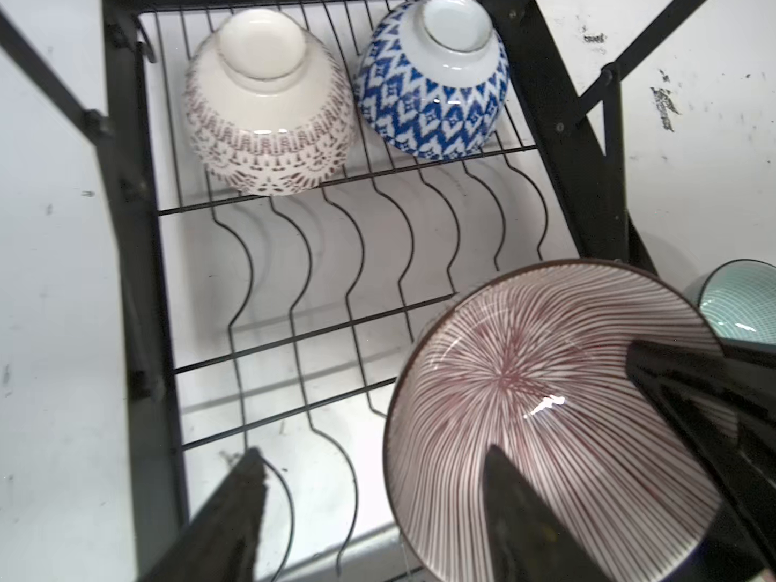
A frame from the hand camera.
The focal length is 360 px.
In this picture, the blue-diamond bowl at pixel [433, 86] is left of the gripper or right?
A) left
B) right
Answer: B
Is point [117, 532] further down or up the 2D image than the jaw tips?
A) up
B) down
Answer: B
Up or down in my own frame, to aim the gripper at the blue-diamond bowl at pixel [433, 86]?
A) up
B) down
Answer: A
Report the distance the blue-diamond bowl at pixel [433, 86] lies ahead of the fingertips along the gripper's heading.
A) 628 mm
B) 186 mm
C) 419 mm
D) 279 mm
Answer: B
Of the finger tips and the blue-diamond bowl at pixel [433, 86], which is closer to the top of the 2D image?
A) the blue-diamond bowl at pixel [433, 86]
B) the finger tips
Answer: A
